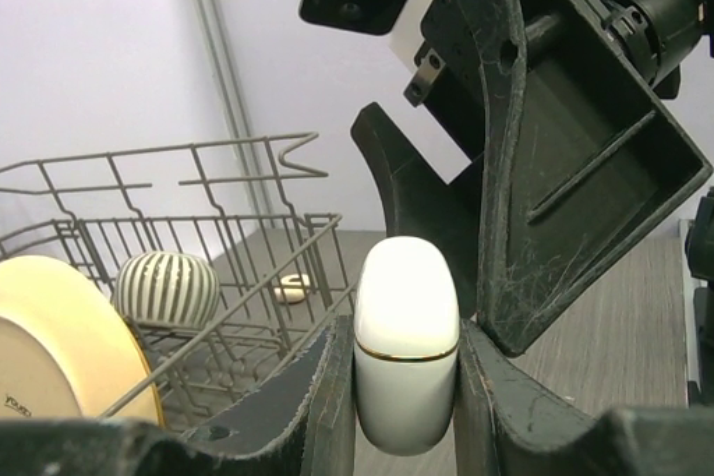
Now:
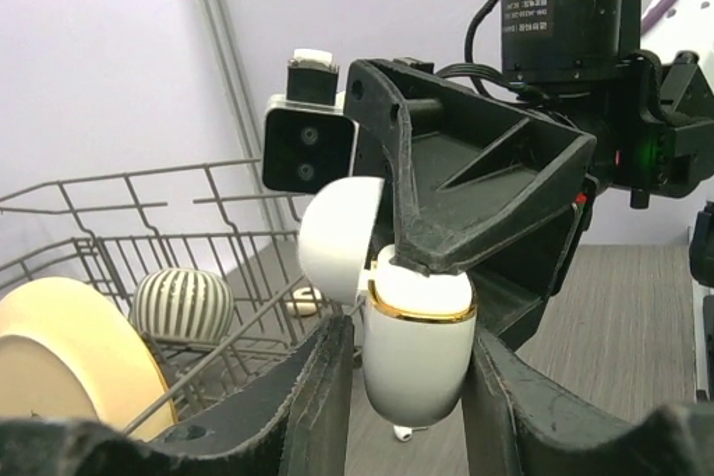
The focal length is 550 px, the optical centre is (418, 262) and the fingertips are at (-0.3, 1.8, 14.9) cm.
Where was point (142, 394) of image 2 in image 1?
[123, 378]
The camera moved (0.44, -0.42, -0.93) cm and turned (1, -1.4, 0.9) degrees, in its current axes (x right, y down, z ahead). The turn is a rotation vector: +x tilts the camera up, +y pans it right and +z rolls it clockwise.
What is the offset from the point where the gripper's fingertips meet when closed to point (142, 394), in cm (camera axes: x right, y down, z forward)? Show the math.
In image 1: (123, 378)
Lens distortion: small
With the camera's turn undone = (123, 378) rotated by (-1, 1.4, -0.9) degrees = (141, 391)
Parallax in y = 391 − 394 = -3 px, too small to triangulate
Estimated depth ≈ 33.4 cm
Right of the camera ≈ -16.9 cm
Down from the camera ≈ 8.1 cm
From the fingertips = (right, down, depth) − fingertips = (-16.9, 8.1, 33.4) − (-0.3, 1.8, 14.9) = (-16.6, 6.3, 18.5) cm
Is that point where the fingertips would close? no
